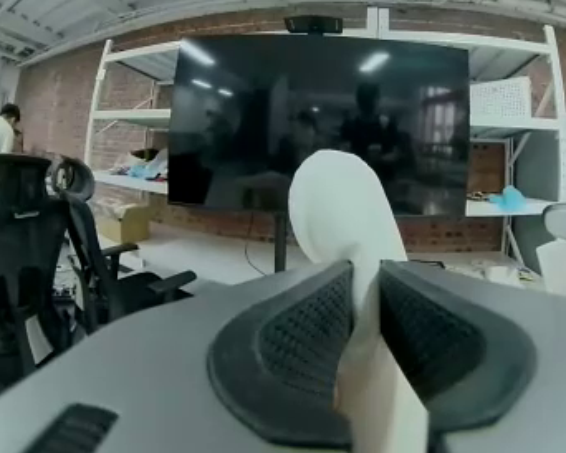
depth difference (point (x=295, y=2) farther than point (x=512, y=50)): 774 mm
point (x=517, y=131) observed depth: 847 mm
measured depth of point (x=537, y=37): 869 mm
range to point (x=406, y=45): 666 mm
